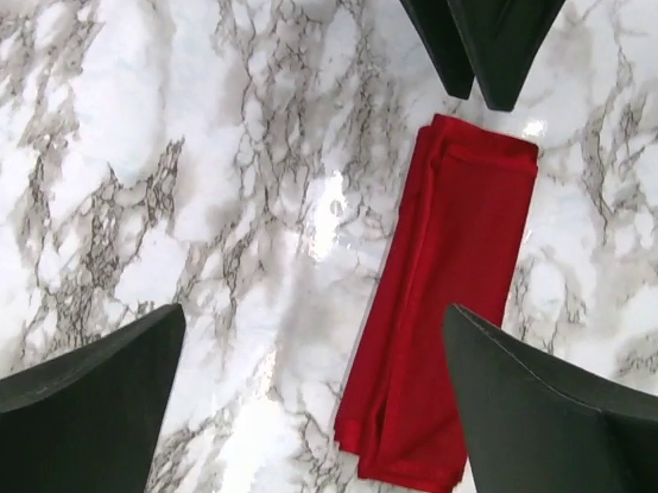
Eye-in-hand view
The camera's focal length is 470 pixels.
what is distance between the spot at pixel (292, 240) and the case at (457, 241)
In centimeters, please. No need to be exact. 11 cm
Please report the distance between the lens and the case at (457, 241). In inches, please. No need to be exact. 12 in
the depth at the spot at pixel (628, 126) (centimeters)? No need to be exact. 35 cm
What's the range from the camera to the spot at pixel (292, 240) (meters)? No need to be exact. 0.33 m
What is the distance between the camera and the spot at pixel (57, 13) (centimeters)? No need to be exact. 37 cm
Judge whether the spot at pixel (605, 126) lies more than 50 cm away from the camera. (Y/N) N
